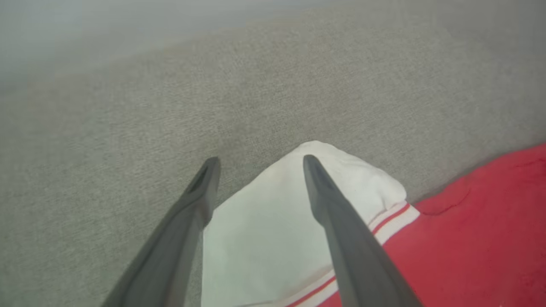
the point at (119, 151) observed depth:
0.16 m
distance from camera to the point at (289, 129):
0.18 m
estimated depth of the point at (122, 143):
0.17 m
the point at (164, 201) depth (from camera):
0.16 m
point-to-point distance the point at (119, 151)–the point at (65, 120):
0.06 m
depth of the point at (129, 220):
0.15 m
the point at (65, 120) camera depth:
0.17 m
